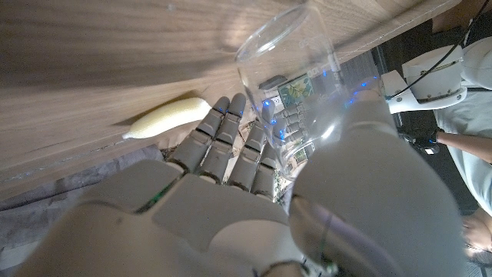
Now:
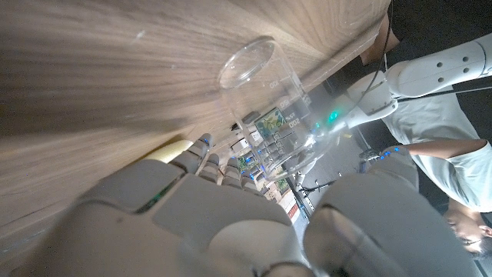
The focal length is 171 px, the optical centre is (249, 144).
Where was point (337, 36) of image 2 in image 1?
out of view
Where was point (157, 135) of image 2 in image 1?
[167, 89]
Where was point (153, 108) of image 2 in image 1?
[155, 60]
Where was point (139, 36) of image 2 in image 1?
out of view
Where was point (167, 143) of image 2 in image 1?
[179, 98]
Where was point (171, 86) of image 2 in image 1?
[173, 35]
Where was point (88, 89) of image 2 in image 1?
[57, 28]
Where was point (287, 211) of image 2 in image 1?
hidden
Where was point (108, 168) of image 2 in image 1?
[117, 115]
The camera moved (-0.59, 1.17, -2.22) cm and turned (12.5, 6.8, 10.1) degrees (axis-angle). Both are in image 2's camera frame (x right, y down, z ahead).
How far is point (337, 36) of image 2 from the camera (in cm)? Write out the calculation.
In image 1: out of view, so can't triangulate
Depth by eye ≈ 25.8 cm
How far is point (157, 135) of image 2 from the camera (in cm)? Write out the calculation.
In image 1: (167, 89)
Lens distortion: small
Without the rotation = (167, 89) rotated by (-12.5, -6.8, -10.1) degrees = (139, 143)
Shift in x = 139 - 157 = -18 px
Pixels from centre = 139 - 249 = -110 px
Depth = (focal length * move right - pixels from centre * move ahead) / shift = (171 * (-0.59) - (-110) * (-2.22)) / (-18) = (-100.89 - 244.2) / (-18) = -345.09 / (-18) = 19.2 cm
